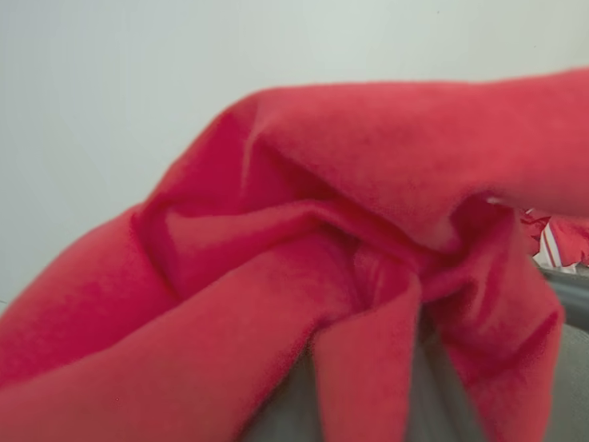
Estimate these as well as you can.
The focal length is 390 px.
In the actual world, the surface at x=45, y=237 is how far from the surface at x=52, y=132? 15.3 cm
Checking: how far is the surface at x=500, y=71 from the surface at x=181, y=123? 87.5 cm
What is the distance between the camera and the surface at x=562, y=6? 98.7 cm
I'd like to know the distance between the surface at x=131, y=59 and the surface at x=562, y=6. 117.9 cm
